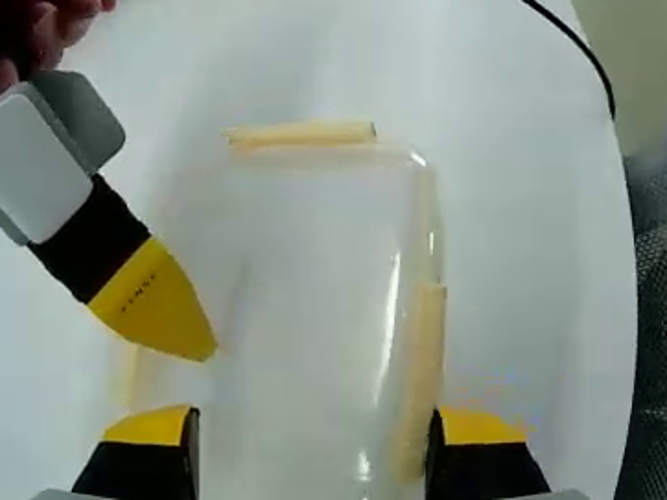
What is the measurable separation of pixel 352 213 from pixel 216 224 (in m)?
0.088

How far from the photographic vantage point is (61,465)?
0.714 ft

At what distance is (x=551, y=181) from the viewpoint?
19.3 centimetres

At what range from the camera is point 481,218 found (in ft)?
0.650

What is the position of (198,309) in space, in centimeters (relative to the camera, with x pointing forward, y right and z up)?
(11.3, -4.1, -1.8)

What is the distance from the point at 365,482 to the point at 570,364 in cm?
11.8

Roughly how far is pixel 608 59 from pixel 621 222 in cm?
130.1

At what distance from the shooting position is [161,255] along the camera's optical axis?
9.8 centimetres

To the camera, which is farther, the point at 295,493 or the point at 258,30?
the point at 258,30

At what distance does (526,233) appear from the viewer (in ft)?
0.621

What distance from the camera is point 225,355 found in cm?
21.2

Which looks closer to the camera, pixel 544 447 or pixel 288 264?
pixel 544 447

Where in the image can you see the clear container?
[301,353]

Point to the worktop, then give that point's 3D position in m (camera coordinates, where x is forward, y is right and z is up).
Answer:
(485, 59), at (0.226, 0.103, 0.126)

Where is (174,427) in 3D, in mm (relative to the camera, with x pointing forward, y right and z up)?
(92, -43, -48)

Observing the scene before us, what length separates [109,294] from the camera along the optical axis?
9.1cm

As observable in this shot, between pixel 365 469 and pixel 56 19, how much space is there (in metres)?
0.241

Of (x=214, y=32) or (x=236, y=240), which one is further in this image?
(x=214, y=32)

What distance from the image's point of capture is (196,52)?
30.2 centimetres
